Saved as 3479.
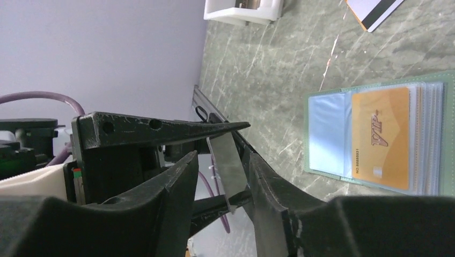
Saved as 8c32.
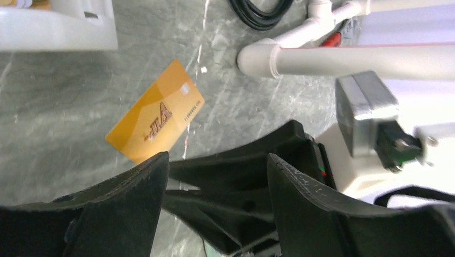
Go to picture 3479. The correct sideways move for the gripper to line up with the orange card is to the right.
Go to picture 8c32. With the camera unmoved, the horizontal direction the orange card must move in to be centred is right.
